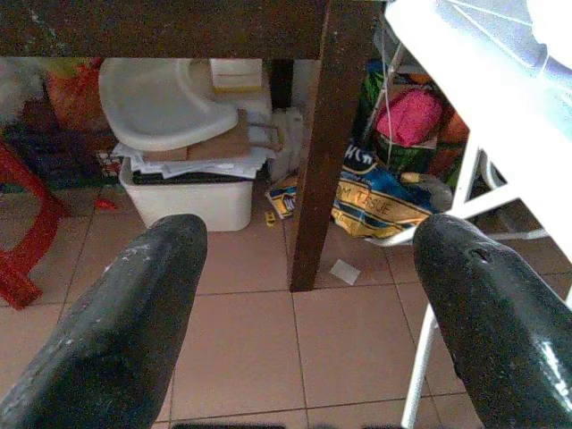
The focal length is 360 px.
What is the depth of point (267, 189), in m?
1.067
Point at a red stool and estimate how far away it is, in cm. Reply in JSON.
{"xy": [19, 290], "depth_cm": 84.9}
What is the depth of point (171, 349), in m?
0.074
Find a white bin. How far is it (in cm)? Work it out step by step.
Location: (221, 205)
Edge pixels: (126, 190), (250, 213)
Size in pixels = √((250 − 126)² + (213 − 190)²) = 126 px
Physical size ≈ 32.4 cm
Distance from the camera = focal length × physical size / size in pixels = 360 × 32.4 / 126 = 92.6 cm
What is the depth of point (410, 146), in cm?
92.5
